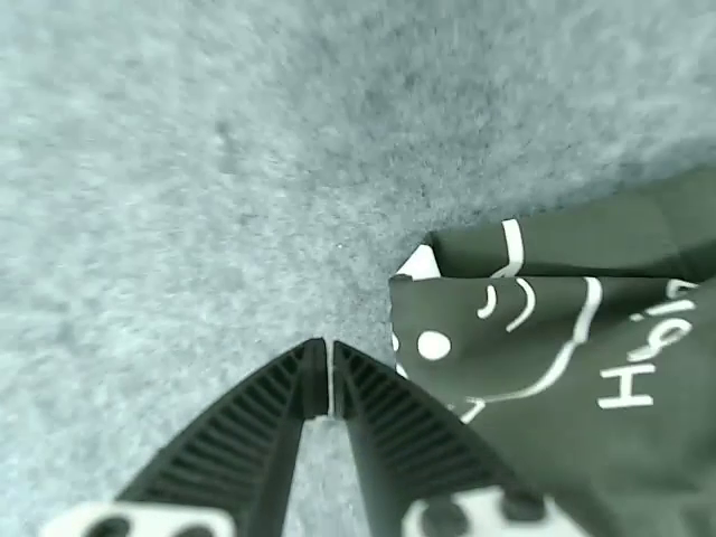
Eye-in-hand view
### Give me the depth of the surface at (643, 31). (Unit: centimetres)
17.7

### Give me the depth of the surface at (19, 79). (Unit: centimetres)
18.5

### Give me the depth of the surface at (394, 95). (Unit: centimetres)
18.3

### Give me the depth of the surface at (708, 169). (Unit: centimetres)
18.2

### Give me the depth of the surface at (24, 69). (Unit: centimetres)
18.4

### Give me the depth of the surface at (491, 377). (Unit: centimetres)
18.2

